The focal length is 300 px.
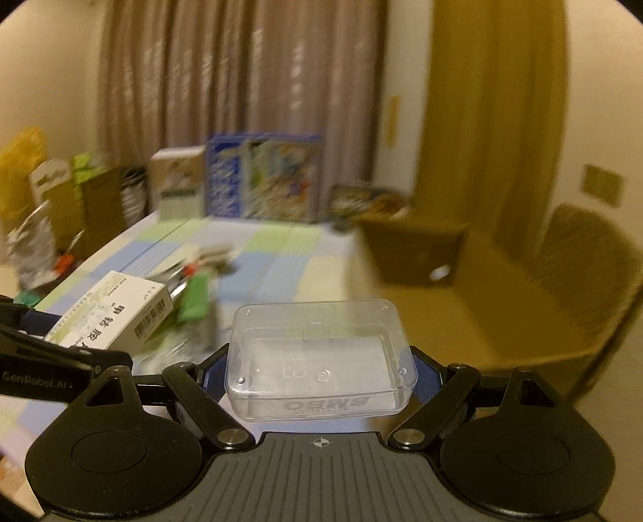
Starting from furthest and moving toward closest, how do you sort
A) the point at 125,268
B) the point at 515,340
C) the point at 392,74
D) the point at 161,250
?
the point at 392,74, the point at 161,250, the point at 125,268, the point at 515,340

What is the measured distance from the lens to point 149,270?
524 millimetres

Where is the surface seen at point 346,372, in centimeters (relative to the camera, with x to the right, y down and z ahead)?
(0.9, 3.5, 10.6)

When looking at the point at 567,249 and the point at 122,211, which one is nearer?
the point at 567,249

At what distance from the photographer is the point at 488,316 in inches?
16.16

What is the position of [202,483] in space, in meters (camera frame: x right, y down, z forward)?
(-0.021, 0.037, 0.041)

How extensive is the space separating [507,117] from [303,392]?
0.941 meters

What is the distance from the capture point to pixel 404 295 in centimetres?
50.7

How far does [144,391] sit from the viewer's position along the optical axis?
3.00 inches

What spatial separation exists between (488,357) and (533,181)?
2.356 ft

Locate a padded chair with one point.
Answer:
(582, 257)

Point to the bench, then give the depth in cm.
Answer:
[281,257], 60.1 cm

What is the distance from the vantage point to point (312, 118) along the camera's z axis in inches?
56.76

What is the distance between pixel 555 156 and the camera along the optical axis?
2.292 ft

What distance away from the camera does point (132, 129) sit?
4.805 feet

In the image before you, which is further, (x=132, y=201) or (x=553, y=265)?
(x=132, y=201)

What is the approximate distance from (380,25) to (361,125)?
60.4 centimetres

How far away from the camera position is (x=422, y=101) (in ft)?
2.284

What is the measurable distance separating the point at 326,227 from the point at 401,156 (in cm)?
43.6
